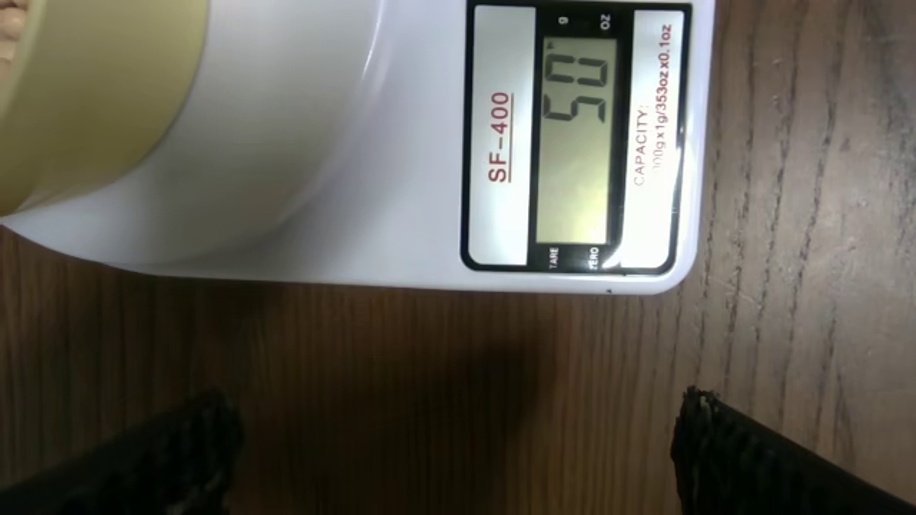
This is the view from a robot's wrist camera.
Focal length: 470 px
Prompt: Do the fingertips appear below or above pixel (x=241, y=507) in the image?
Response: above

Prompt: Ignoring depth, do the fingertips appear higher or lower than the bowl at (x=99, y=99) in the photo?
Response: lower

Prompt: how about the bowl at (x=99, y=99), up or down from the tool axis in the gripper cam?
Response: up

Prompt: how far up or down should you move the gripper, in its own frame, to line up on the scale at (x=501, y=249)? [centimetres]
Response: up 2 centimetres

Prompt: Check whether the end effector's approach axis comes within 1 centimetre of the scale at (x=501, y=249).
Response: no

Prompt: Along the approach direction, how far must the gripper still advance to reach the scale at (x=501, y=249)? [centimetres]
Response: ~4 centimetres

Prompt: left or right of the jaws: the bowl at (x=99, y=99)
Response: left

